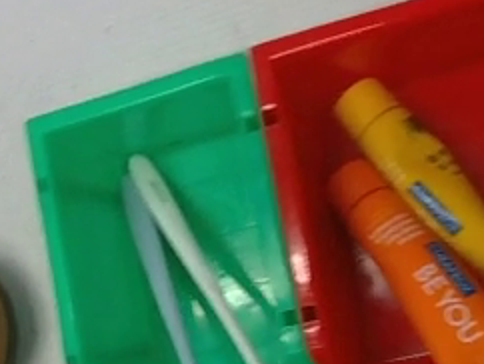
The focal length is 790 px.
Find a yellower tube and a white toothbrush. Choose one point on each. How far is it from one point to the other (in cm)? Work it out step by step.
Yellower tube: pixel (449, 199), depth ≈ 36.9 cm
White toothbrush: pixel (209, 289), depth ≈ 40.3 cm
Difference across the image ≈ 12.2 cm
Depth difference = 40.3 − 36.9 = 3.4 cm
Straight-line distance = √(difference across the image² + depth difference²) = √(12.2² + 3.4²) = 12.7 cm
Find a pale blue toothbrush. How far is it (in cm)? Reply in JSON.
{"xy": [163, 299], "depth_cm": 41.5}
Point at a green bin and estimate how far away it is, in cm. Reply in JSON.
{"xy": [69, 159], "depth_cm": 40.1}
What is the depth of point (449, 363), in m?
0.347
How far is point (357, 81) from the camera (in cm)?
38.4
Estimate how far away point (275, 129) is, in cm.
34.9
